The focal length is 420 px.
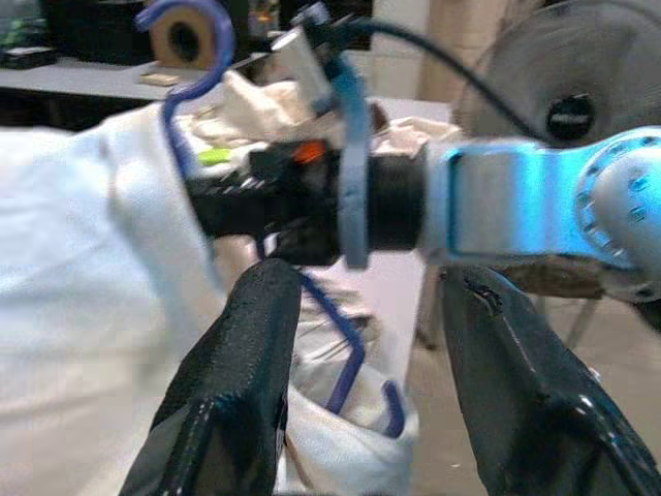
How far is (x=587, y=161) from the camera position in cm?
16.8

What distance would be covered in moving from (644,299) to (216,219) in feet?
0.63

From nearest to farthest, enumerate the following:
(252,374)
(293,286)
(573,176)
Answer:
(252,374)
(293,286)
(573,176)

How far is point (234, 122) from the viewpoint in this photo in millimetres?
735

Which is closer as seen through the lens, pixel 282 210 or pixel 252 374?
pixel 252 374

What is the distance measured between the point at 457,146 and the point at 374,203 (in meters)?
0.04

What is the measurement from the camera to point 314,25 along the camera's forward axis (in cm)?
17.5

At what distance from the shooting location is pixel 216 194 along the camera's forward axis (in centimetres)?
19.4

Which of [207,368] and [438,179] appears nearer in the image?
[207,368]

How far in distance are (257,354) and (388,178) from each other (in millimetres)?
137

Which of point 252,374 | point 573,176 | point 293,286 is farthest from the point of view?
point 573,176

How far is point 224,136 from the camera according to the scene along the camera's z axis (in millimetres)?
728

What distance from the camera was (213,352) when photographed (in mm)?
65

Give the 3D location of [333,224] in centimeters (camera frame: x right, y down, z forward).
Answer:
(-0.2, -1.2, 19.4)

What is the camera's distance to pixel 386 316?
1.393ft

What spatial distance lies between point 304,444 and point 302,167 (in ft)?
0.46

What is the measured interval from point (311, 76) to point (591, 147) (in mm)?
122

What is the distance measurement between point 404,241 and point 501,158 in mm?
55

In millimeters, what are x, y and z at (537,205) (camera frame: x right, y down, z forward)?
(81, -18, 171)

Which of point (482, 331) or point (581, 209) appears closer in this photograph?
point (482, 331)

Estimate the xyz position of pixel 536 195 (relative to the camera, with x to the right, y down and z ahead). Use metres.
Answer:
(0.081, -0.022, 0.170)

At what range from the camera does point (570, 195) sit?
0.17 meters

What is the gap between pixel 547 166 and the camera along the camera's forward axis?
0.550ft
